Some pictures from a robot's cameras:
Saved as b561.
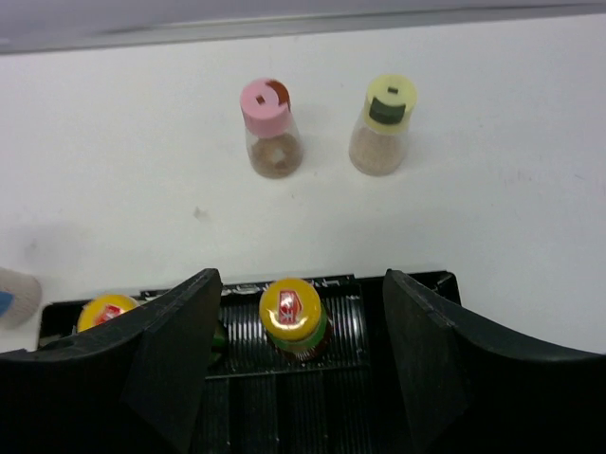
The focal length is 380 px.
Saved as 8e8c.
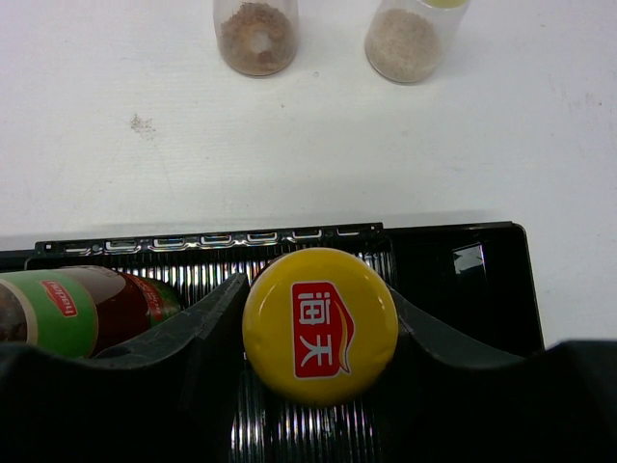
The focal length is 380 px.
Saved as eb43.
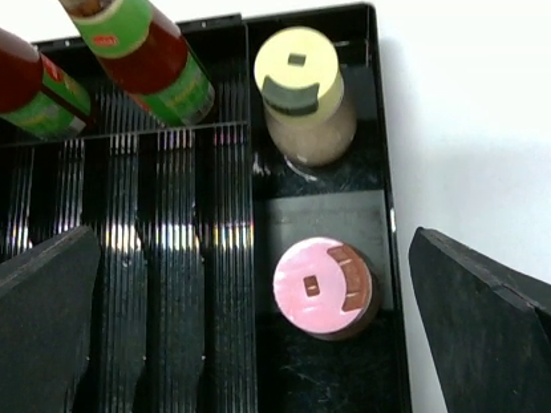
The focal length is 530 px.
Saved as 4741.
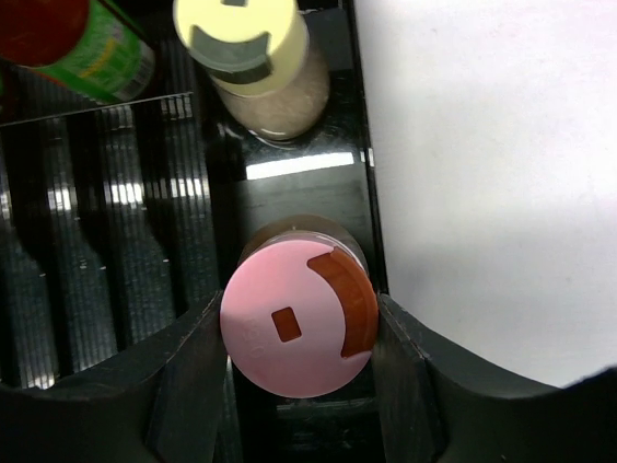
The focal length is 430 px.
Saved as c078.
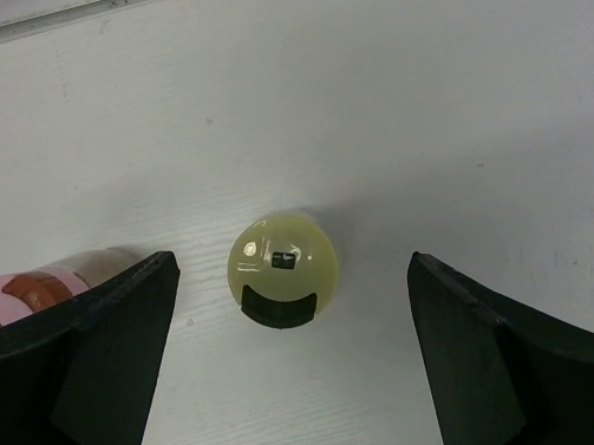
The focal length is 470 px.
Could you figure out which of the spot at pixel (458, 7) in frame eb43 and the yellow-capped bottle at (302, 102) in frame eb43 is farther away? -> the spot at pixel (458, 7) in frame eb43
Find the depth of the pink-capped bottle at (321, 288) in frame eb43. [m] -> 0.260 meters
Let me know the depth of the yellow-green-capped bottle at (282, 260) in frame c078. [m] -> 0.196 meters
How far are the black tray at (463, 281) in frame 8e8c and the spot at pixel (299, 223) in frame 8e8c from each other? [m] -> 0.127 meters
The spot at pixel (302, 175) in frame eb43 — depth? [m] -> 0.381 meters
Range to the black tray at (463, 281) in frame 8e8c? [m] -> 0.277 meters
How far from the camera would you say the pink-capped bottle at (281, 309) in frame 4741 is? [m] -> 0.123 meters
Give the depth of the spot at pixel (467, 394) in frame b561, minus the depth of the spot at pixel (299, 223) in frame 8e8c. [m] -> -0.208 meters
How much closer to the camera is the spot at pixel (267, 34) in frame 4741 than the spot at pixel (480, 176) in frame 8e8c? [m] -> 0.138 meters
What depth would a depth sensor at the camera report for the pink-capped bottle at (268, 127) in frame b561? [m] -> 0.354 meters
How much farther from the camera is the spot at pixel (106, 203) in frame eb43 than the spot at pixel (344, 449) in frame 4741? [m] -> 0.127 meters
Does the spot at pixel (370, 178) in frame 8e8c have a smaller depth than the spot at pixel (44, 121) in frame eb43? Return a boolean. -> true
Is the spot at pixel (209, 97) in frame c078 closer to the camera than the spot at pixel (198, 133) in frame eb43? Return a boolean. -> true
